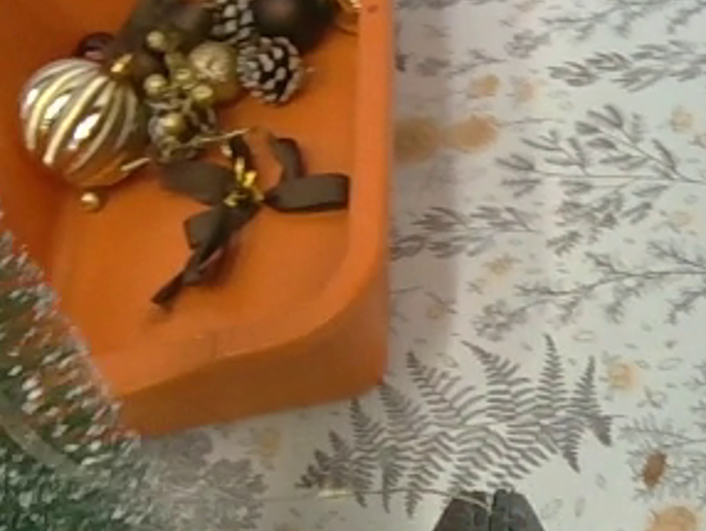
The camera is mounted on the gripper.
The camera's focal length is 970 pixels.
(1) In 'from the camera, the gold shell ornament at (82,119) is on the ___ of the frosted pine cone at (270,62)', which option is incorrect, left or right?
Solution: right
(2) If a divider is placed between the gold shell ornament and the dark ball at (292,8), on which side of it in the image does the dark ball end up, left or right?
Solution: right
